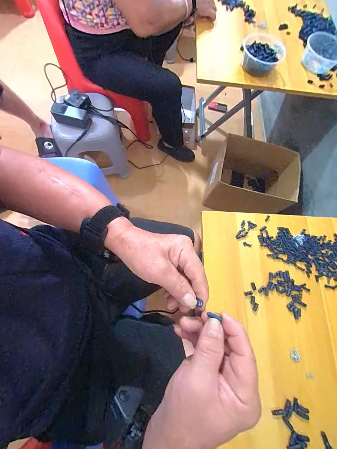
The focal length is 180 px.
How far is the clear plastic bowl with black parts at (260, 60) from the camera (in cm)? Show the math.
Edge pixels: (261, 32), (261, 76)
Actual span ≈ 15.8 cm
Span in the image = 76 - 32 = 44 px
Depth = focal length · actual span / span in the image = 180 · 15.8 / 44 = 64.6 cm
